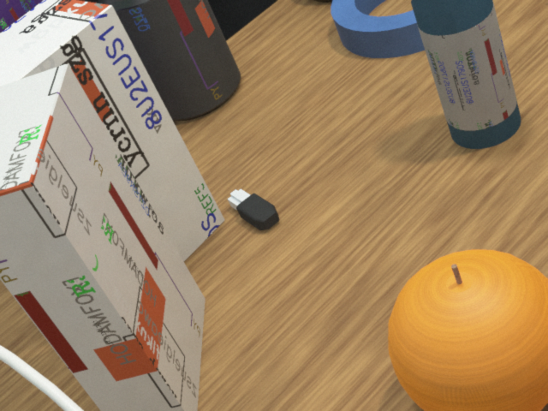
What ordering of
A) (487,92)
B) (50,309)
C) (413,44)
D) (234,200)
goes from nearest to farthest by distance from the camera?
1. (50,309)
2. (487,92)
3. (234,200)
4. (413,44)

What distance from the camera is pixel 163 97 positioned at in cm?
72.4

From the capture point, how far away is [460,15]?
0.53 meters

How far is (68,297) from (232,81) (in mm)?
334

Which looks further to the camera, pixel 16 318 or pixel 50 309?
pixel 16 318

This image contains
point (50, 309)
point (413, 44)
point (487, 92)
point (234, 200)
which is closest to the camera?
point (50, 309)

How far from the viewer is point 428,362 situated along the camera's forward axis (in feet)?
1.31

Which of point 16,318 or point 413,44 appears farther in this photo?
point 413,44

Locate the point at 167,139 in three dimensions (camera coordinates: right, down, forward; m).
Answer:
(-0.065, -0.040, 0.575)

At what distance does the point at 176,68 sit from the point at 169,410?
0.30 metres

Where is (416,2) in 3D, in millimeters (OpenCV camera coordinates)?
(81, -115, 539)

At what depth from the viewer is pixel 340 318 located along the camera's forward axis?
1.715 ft

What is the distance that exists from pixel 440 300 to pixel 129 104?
0.23 m

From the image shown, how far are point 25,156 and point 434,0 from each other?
24.7cm

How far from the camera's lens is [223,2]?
2.89 metres

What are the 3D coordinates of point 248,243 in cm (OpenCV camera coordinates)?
(-1.6, 2.4, 60.0)

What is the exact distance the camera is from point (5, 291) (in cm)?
65.5

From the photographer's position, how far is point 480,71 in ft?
1.81

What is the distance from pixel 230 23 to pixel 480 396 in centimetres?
245.7

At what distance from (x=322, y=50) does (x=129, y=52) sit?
9.47 inches

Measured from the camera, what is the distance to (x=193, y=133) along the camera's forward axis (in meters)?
0.72

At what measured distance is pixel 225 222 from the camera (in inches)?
24.60

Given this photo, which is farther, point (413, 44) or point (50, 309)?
point (413, 44)
